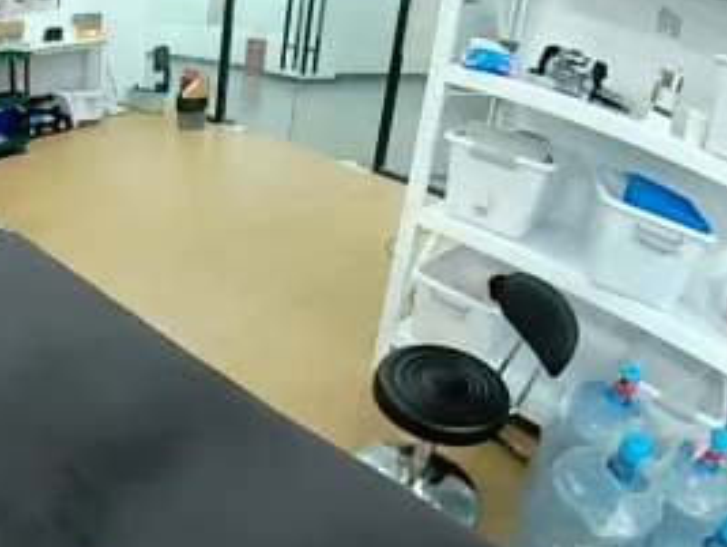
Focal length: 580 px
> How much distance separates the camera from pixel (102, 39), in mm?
3936 millimetres
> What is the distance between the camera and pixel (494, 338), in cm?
154.6 centimetres
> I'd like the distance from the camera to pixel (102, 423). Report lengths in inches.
18.0 inches
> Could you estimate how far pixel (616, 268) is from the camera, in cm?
128.0 centimetres
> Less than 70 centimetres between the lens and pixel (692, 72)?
no
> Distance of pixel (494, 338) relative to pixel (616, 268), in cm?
41.3 centimetres
